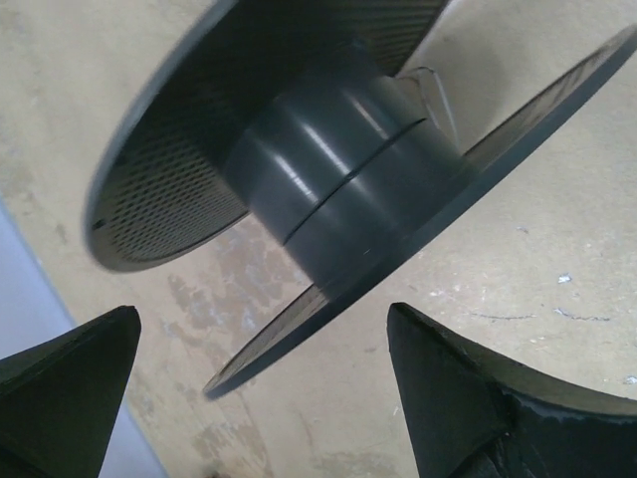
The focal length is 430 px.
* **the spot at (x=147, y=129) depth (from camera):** 10.3 cm
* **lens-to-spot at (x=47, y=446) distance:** 8.7 cm
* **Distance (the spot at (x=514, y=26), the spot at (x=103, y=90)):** 31.4 cm
